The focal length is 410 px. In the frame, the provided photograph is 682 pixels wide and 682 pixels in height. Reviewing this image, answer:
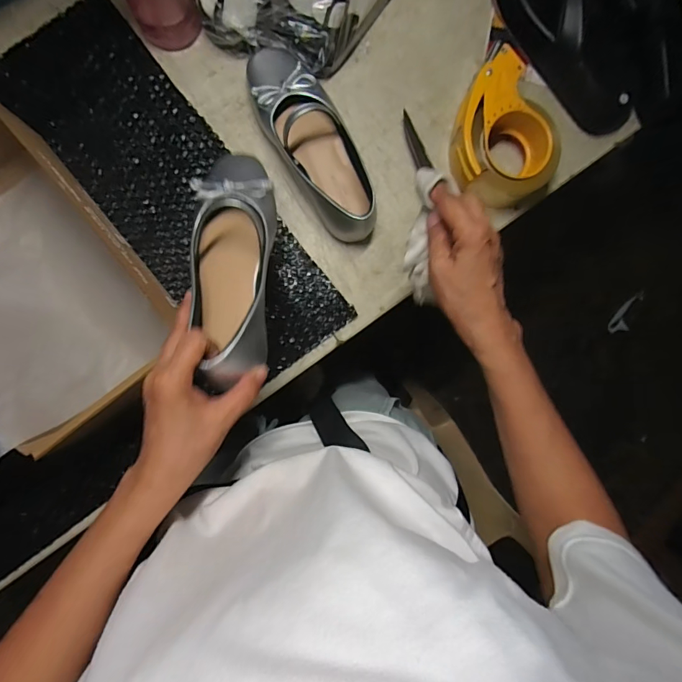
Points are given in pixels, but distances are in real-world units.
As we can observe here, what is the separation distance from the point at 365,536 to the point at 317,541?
0.107 ft

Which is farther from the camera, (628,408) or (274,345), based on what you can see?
(628,408)

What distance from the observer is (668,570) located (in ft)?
4.273

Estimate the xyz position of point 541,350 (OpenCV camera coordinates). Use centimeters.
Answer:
(75.1, 3.4, 154.6)

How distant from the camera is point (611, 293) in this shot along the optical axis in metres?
1.330

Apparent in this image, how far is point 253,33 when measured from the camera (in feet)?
1.543

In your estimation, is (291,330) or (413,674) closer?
(413,674)

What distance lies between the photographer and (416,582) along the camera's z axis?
18.6cm

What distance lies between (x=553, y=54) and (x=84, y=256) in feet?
2.042

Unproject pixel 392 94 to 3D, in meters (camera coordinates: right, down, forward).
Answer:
(0.065, -0.311, 0.520)

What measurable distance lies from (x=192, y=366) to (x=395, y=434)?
218 mm

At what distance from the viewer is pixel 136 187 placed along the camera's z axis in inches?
19.36

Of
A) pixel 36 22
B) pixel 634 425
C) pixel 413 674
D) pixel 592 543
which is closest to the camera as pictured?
pixel 413 674

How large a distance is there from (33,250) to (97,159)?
0.129 m

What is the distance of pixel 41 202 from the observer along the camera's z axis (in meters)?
0.489

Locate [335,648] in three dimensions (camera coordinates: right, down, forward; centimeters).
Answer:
(-0.2, 12.6, 16.9)

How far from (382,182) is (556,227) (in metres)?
1.155

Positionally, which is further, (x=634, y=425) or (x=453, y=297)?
(x=634, y=425)

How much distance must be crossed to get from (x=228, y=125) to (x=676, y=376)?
141.4 centimetres

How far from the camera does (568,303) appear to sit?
1438 mm

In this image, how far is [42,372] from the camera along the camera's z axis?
43.3 cm

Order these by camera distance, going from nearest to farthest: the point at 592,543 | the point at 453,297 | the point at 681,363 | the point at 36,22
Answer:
the point at 592,543 → the point at 453,297 → the point at 36,22 → the point at 681,363

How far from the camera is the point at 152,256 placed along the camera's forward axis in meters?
0.493
